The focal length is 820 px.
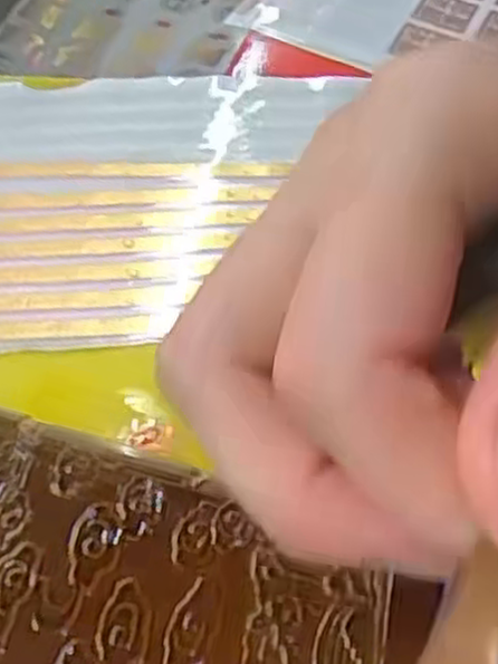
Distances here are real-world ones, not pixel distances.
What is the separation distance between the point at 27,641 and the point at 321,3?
0.428m

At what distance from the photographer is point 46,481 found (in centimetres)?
19.9

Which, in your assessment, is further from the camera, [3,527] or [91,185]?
[91,185]

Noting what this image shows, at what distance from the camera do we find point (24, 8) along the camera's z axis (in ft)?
2.158

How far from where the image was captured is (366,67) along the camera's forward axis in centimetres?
46.9

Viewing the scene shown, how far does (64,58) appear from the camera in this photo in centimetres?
63.2

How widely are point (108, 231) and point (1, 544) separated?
0.232m

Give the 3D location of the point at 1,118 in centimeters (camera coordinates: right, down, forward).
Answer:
(-13.1, -11.5, 44.6)

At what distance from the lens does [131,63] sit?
0.645 m

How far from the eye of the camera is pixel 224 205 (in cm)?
40.3

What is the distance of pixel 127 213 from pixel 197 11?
32.5 cm

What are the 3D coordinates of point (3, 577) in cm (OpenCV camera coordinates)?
(-4.9, 4.9, 18.3)

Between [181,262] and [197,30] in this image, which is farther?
[197,30]

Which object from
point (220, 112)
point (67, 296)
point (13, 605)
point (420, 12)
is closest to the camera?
point (13, 605)

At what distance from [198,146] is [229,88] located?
47 millimetres

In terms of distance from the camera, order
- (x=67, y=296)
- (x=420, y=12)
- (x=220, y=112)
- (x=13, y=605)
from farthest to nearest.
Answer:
(x=420, y=12) > (x=220, y=112) > (x=67, y=296) > (x=13, y=605)

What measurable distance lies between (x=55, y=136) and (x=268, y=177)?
0.378 feet

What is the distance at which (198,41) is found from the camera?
64.7cm

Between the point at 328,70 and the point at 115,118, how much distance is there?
12.6 cm

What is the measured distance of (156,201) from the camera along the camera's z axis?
409 millimetres

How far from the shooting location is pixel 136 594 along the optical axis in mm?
185

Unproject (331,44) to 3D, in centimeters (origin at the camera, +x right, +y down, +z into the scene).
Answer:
(4.9, -17.5, 48.0)

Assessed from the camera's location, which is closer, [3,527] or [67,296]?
[3,527]
